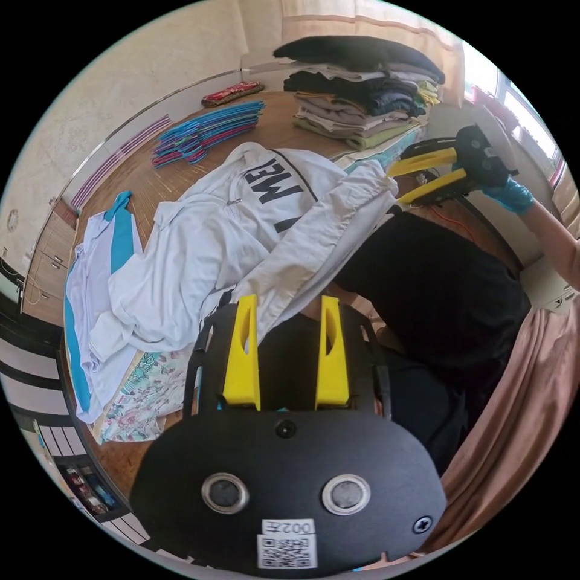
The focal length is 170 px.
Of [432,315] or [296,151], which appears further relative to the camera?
[296,151]

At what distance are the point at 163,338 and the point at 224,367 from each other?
0.249 metres

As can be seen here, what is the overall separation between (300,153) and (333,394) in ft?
1.422

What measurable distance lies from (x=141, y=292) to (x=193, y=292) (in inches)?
4.22

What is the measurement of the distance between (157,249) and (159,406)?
0.442m

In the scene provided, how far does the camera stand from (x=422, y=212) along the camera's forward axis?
88.4 cm

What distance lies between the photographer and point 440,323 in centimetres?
14.4

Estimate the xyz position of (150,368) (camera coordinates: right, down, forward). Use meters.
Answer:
(-0.276, 0.145, 0.242)

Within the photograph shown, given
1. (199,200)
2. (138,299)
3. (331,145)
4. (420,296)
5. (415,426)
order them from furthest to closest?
(331,145) → (199,200) → (138,299) → (420,296) → (415,426)

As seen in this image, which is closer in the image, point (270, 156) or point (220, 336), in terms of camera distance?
point (220, 336)

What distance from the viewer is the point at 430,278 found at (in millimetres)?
157

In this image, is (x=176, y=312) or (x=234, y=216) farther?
(x=234, y=216)

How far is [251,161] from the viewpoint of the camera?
32.3 cm

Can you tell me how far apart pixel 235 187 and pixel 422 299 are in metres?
0.375

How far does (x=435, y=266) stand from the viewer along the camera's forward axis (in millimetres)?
151

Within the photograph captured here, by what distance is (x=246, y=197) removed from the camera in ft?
0.942

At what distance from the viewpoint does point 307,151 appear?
31.3cm

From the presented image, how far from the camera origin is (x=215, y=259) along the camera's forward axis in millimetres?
244

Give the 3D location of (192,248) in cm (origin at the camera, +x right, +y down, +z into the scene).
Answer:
(-16.1, -7.3, 24.2)

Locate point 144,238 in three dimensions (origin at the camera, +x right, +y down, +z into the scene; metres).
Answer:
(-0.354, -0.132, 0.302)

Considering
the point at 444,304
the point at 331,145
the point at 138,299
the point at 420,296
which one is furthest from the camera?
the point at 331,145

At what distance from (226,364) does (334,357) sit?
50mm

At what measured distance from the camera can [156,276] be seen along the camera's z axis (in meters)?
0.241
